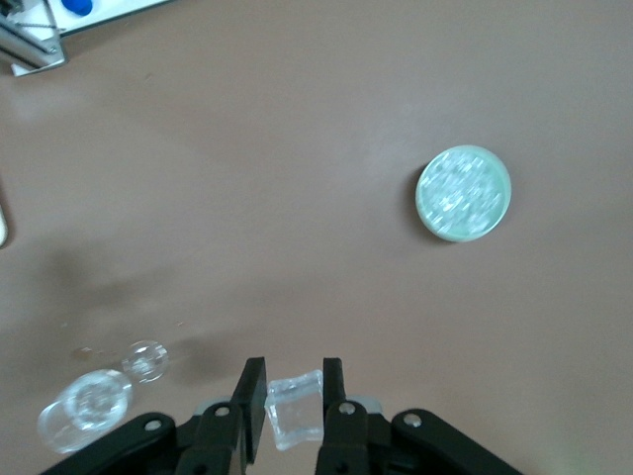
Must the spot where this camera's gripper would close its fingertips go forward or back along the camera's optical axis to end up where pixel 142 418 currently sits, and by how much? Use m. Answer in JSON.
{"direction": "back", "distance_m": 0.054}

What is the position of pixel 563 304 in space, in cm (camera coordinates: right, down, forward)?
(39.9, 10.6, 61.9)

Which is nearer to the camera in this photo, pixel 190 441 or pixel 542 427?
pixel 190 441

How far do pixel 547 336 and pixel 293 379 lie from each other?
608 millimetres

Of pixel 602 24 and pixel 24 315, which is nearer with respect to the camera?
pixel 602 24

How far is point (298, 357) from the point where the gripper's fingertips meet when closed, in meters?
0.488

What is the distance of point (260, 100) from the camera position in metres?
0.604

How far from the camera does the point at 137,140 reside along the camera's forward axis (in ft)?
2.004

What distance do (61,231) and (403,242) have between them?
1.829 feet

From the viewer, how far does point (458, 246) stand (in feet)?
2.016

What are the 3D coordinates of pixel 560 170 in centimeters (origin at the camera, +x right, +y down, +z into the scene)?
(38.5, -10.9, 60.4)

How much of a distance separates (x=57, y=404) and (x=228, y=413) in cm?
47.1

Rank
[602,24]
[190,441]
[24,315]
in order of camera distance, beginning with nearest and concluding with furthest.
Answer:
[190,441]
[602,24]
[24,315]

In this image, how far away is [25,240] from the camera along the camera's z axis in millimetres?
625

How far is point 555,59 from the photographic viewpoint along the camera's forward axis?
593 mm

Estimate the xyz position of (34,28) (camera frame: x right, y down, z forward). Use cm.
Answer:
(-43.4, -32.2, 58.0)

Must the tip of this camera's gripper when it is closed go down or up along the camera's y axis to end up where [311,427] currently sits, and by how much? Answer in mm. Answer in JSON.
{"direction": "down", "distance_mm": 22}

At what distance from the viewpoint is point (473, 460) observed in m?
0.092

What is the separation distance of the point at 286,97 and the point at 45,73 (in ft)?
1.272

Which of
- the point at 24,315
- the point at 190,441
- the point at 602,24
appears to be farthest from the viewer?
the point at 24,315

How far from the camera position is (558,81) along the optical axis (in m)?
0.595

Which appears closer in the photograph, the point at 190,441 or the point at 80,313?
the point at 190,441

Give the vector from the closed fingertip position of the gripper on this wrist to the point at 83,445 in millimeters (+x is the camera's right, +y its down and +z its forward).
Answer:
(-269, 186, 288)

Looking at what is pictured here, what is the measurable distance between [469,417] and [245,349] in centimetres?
39.0

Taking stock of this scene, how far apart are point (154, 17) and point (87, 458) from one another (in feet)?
2.212

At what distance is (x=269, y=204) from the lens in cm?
61.5

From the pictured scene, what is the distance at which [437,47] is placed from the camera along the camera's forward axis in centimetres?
59.4
